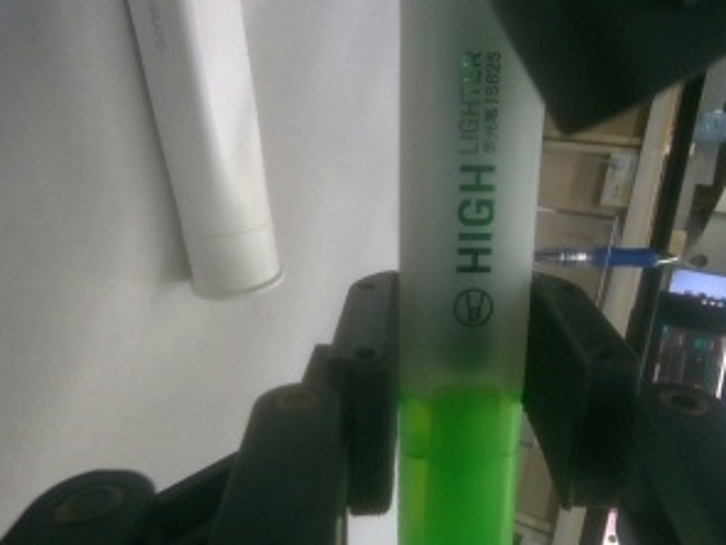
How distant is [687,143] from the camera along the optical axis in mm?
1101

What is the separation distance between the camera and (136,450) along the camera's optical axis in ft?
0.517

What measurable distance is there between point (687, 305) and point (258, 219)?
1979 millimetres

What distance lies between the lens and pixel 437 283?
78 millimetres

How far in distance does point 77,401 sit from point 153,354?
0.075ft

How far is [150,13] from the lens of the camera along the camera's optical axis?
125mm

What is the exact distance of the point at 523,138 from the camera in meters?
0.073

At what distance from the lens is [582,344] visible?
0.222 feet

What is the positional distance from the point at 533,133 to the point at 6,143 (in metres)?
0.105

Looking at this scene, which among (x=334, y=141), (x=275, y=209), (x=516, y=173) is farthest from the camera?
(x=334, y=141)

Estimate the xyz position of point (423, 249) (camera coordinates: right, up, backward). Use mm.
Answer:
(9, 3, -78)

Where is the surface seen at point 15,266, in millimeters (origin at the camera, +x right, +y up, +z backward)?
(-74, 1, -121)

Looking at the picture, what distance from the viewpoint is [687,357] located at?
1711 millimetres

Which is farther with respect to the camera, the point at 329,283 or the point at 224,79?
the point at 329,283

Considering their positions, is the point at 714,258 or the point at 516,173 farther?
the point at 714,258

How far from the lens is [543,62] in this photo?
0.213 ft

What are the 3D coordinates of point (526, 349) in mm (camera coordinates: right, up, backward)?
(26, -12, -82)

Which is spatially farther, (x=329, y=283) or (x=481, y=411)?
(x=329, y=283)

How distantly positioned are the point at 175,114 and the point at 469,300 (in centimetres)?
9.3

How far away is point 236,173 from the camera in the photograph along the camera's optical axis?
140 millimetres

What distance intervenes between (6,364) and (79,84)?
0.064 meters

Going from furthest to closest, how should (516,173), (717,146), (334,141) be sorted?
(717,146) > (334,141) > (516,173)

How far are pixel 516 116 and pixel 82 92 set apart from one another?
101 mm
